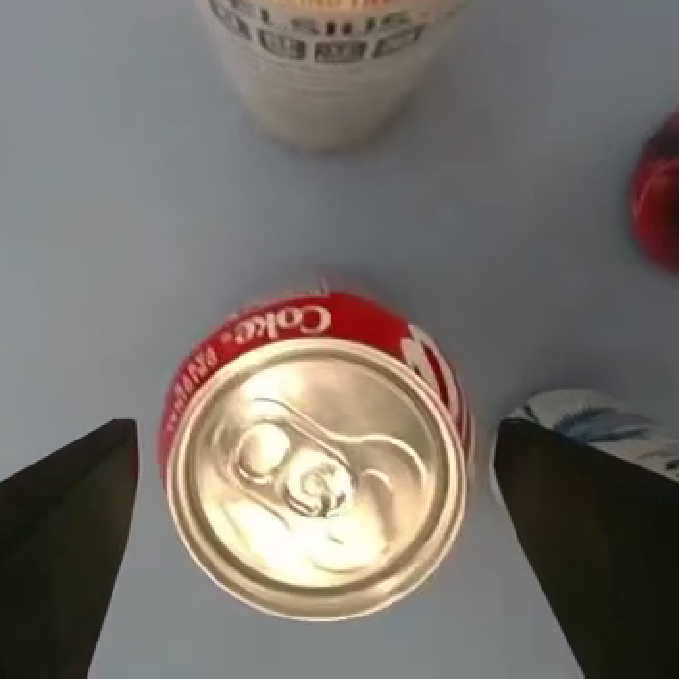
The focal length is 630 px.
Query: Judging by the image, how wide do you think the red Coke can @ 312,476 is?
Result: 55 millimetres
